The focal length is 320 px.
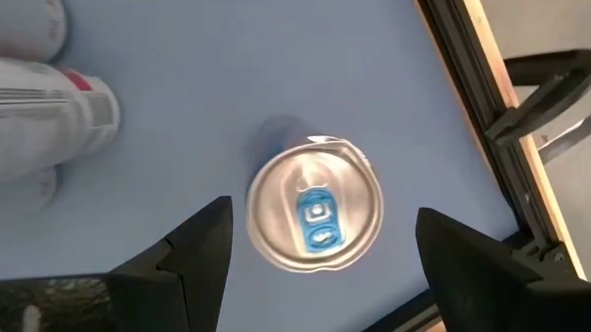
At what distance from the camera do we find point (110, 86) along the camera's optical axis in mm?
216

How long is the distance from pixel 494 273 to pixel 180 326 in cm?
6.5

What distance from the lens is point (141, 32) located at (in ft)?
0.691

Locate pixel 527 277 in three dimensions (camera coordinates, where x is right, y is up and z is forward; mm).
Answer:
(44, -21, 60)

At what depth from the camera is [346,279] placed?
10.38 inches

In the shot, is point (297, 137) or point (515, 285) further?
point (297, 137)

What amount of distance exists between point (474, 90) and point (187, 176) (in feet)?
0.715

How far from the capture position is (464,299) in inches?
3.08

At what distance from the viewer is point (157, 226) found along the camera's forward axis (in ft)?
0.776

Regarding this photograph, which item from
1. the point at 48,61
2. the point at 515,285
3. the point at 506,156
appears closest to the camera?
the point at 515,285

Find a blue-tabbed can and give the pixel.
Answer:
[314, 216]

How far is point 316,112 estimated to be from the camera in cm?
23.5

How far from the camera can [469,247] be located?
0.076 m

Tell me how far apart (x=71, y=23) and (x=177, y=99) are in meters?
0.078

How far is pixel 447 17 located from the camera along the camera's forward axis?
0.227 m

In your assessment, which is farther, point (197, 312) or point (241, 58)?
point (241, 58)

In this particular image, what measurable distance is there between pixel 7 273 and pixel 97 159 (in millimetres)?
108

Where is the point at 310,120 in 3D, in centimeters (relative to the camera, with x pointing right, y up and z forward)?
(1.1, 3.3, 23.5)
